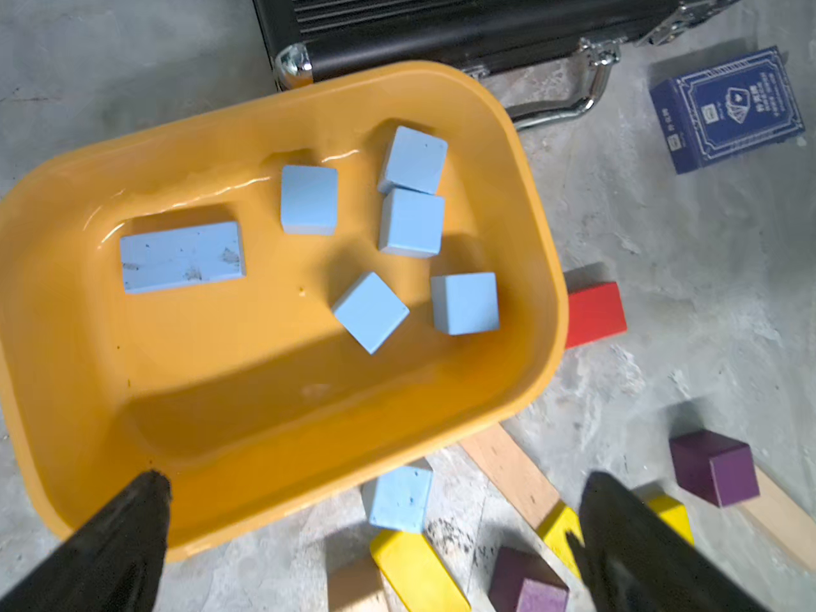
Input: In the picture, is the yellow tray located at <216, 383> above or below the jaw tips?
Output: above
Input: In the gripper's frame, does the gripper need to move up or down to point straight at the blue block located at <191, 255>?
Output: down
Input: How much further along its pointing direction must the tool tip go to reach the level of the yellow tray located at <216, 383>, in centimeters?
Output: around 11.9 centimeters
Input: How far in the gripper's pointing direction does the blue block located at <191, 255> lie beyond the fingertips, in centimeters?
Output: around 14.0 centimeters
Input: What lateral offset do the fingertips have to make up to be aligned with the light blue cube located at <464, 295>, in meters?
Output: right: 0.050 meters
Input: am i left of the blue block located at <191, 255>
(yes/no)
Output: no
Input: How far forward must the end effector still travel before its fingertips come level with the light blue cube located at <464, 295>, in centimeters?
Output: around 13.7 centimeters
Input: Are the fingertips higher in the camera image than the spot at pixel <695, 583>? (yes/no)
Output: yes
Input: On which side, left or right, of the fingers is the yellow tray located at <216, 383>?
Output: left
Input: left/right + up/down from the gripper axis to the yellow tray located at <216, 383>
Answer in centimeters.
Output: left: 8.7 centimeters / down: 8.7 centimeters
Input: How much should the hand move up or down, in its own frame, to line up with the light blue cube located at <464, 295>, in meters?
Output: down: 0.043 meters
